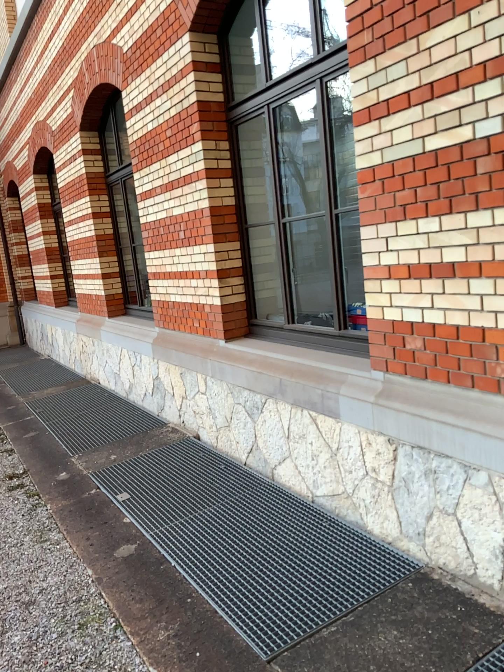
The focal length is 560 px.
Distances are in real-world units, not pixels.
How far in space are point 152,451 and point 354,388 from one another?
89.2 inches

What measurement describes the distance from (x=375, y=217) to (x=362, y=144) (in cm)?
37

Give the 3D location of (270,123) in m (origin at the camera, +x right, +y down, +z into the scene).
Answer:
(0.16, -1.64, 4.44)

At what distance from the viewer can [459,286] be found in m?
2.44

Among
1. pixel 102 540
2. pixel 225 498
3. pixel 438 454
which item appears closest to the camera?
pixel 438 454

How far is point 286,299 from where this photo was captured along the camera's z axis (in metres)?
4.62

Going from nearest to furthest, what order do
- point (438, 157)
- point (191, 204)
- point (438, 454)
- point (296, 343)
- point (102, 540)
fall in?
point (438, 157) → point (438, 454) → point (102, 540) → point (296, 343) → point (191, 204)

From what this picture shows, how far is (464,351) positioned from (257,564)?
1493mm

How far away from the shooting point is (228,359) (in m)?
4.30

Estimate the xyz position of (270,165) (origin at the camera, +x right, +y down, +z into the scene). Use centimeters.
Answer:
(16, -132, 449)

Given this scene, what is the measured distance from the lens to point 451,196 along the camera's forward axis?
2.38 metres

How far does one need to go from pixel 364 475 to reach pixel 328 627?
917mm

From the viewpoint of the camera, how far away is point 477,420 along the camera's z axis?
7.97 feet

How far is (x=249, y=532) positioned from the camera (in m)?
3.19

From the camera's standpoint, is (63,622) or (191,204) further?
(191,204)

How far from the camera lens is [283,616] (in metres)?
2.44

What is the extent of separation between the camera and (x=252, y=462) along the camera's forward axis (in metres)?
4.13

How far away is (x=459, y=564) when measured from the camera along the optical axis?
255cm

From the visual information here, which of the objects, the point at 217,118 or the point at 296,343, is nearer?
the point at 296,343

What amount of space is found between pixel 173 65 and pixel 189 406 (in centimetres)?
287

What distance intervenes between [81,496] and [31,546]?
609mm

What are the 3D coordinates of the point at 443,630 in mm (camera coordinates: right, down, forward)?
(770, 1203, 2223)
